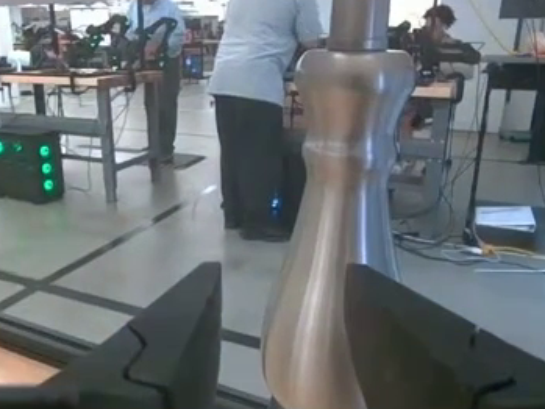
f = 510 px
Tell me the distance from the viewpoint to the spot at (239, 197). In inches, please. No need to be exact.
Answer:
118
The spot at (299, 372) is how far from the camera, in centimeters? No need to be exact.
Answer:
19
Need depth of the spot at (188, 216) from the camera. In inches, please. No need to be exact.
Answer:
136
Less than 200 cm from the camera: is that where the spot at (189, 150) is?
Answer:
Nope
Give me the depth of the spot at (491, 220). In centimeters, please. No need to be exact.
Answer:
303
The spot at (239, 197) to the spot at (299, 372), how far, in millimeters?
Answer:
2817
